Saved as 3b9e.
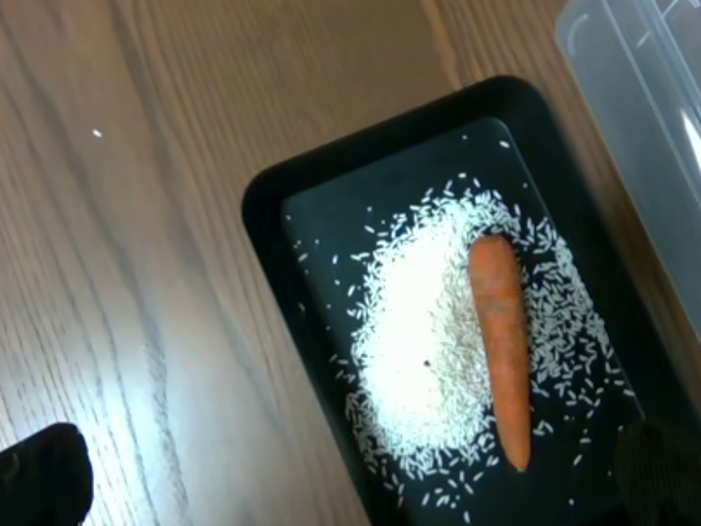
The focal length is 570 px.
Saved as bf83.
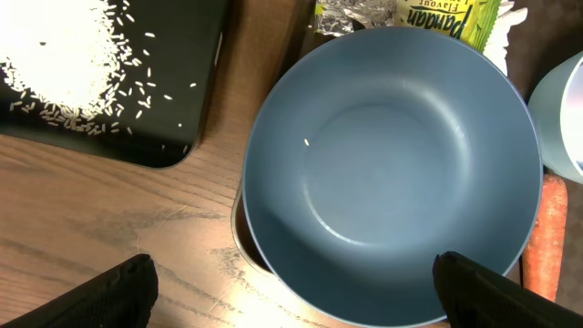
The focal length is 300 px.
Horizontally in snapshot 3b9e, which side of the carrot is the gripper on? Left.
